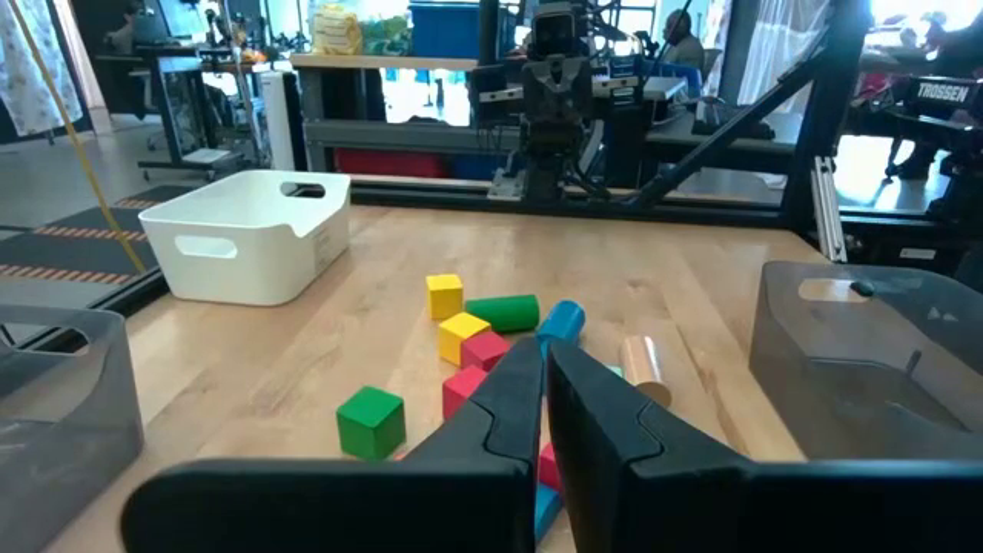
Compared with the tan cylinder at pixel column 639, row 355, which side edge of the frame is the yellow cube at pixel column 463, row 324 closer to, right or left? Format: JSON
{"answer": "left"}

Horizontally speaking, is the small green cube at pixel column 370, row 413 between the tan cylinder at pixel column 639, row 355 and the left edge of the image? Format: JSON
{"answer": "yes"}

